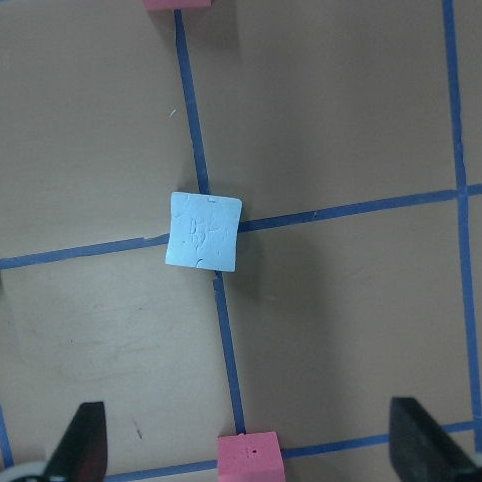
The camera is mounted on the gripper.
Expressed in the hand's own frame, the displacement to the pink cube located at <249, 457> is 2.4 centimetres to the right, 17.7 centimetres down and 26.4 centimetres forward.
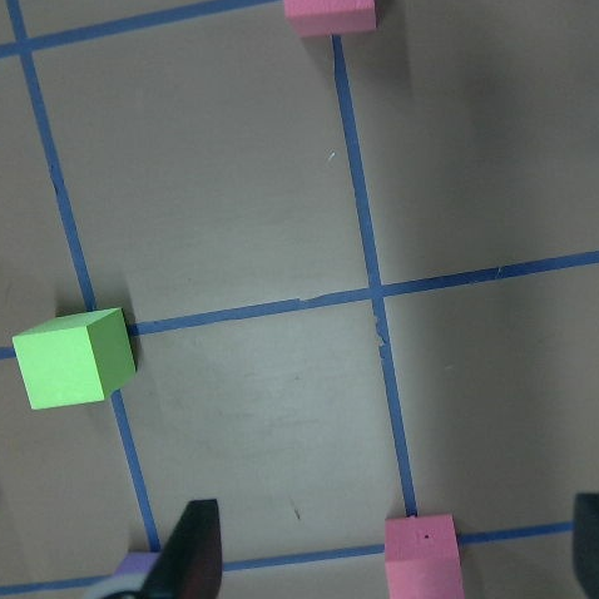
Expressed in the hand's own frame, the displacement to the pink cube located at <424, 570> is 4.7 centimetres to the right, 19.4 centimetres down and 28.9 centimetres forward.
